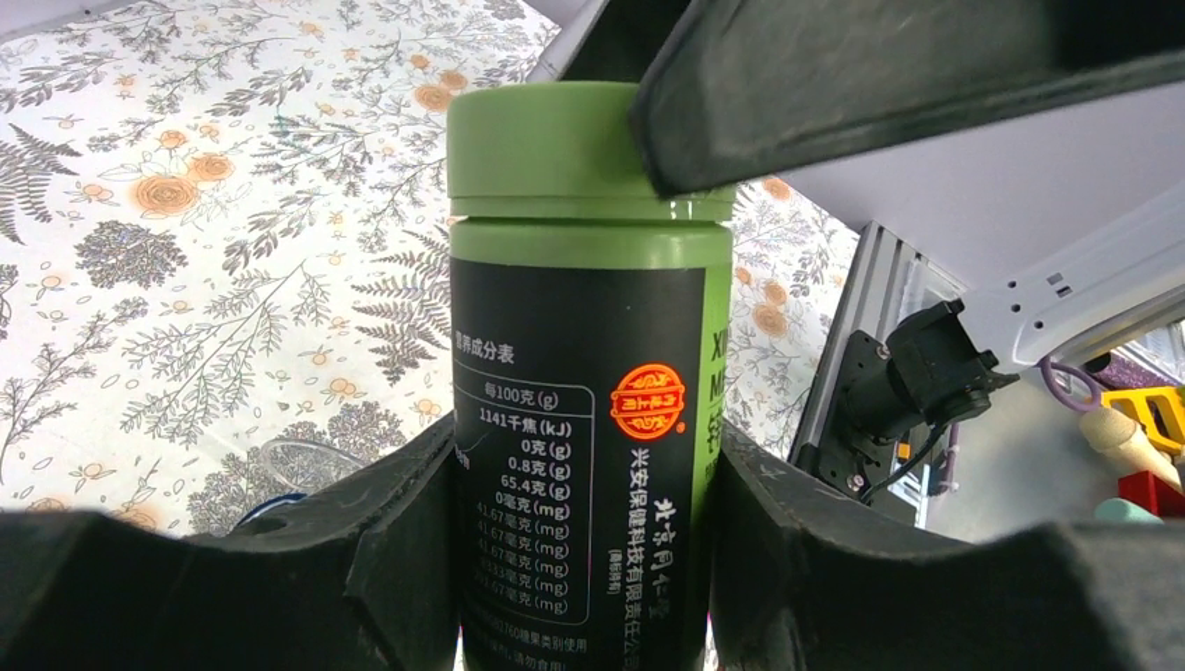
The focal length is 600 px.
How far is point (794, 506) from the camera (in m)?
0.084
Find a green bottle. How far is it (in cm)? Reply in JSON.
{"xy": [590, 262], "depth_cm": 8.4}
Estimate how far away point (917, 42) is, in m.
0.073
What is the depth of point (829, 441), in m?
0.536
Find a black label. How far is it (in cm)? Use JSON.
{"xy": [577, 345], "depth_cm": 8.7}
